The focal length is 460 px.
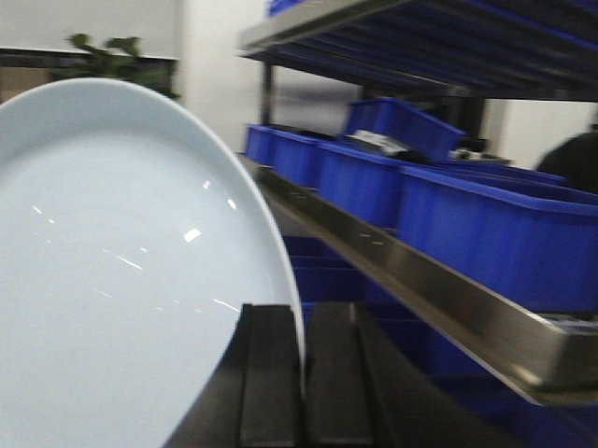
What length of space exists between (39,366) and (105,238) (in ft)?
0.173

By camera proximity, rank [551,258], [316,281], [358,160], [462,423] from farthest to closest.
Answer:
[316,281] > [358,160] > [551,258] > [462,423]

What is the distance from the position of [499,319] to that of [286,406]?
655mm

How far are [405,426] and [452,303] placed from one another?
719mm

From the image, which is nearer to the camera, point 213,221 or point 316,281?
point 213,221

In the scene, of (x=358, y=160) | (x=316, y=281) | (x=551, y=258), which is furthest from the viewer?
(x=316, y=281)

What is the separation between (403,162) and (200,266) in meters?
0.945

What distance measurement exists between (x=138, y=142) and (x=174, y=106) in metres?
0.025

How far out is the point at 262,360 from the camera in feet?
0.301

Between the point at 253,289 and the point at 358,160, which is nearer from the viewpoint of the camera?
the point at 253,289

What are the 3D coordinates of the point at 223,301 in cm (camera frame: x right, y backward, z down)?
(-2.7, -16.7, 3.3)

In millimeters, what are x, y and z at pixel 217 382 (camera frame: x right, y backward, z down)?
(-15, -85, 32)

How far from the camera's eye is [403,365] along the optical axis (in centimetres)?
8.8

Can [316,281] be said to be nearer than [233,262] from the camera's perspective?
No

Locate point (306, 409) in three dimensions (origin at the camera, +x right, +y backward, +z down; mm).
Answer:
(1, -82, 36)

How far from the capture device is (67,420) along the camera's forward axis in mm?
169

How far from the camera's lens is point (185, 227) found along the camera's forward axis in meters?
0.173

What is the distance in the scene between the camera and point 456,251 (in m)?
0.784

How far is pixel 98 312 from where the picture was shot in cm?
17.4

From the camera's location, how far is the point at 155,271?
173 millimetres

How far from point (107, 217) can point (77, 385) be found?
2.48 inches

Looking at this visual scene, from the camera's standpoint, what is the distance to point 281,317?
0.106 meters

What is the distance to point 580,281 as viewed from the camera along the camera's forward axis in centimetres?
70.8
